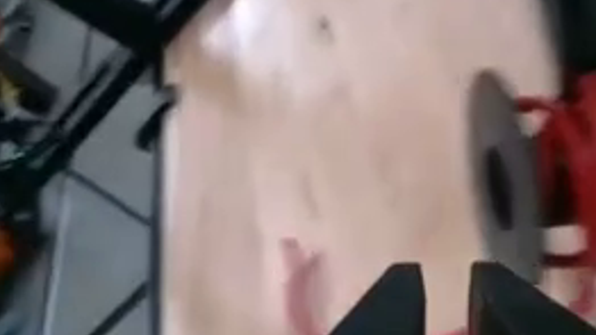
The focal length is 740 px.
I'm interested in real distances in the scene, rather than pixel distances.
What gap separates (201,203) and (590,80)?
0.353 m

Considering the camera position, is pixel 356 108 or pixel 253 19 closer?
pixel 356 108

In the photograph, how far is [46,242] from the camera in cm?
319.9

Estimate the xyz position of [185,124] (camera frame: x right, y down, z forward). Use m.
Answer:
(-0.088, -0.035, 0.606)

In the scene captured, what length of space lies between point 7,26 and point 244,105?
188.29 inches

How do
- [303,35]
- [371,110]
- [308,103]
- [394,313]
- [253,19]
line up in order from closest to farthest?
[394,313] < [371,110] < [308,103] < [303,35] < [253,19]

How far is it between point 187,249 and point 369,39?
0.603 feet

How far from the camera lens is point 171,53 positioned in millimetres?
712

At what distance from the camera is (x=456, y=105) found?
1.160 feet

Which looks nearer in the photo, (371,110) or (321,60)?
(371,110)

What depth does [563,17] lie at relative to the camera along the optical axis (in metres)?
0.205

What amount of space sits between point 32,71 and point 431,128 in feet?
12.561

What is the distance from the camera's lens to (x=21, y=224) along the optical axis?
3.234 m

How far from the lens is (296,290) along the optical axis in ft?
1.269

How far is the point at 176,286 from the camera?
1.617 ft

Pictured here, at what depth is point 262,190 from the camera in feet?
1.517

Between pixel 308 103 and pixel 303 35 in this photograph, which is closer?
pixel 308 103

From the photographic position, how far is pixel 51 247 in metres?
3.140

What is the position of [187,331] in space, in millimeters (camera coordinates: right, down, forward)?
(-65, 98, 454)

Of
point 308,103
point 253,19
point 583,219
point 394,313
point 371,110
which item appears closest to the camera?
point 394,313

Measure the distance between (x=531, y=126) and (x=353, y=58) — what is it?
25.6 centimetres

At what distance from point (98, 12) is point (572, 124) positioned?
58.6 cm

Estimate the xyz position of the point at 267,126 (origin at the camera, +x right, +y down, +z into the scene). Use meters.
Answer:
(-0.019, -0.027, 0.496)
